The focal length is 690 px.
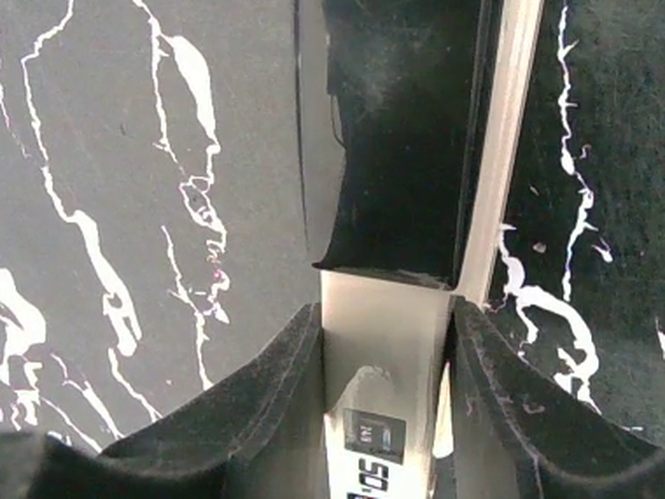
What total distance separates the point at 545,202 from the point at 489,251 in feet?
0.063

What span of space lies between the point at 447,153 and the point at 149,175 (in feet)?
0.401

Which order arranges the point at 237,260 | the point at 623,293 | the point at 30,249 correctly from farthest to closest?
the point at 30,249 > the point at 237,260 > the point at 623,293

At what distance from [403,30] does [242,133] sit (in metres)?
0.093

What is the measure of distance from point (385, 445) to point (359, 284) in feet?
0.144

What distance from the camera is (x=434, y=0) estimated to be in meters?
0.090

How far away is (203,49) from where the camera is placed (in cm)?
17.5

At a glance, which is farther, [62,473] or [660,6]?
[660,6]

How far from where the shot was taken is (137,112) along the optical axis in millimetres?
194

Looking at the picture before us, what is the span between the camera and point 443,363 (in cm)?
13.3

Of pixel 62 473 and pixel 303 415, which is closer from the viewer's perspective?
pixel 62 473

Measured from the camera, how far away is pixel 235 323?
0.212 meters

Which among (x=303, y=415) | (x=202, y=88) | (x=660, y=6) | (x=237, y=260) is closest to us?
(x=303, y=415)

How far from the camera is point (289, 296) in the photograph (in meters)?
0.198

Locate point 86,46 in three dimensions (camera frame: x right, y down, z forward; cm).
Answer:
(-6.7, -5.5, 19.2)

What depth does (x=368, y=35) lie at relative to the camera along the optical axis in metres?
0.096

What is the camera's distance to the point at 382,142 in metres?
0.104

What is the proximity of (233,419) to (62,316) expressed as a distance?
18.2 centimetres

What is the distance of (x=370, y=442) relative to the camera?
14.7cm

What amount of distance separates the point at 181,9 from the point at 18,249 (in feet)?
0.380

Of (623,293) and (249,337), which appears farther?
(249,337)

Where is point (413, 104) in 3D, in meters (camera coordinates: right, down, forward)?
(0.012, -0.021, 0.099)

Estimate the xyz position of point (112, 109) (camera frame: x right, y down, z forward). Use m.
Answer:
(-0.061, -0.039, 0.197)
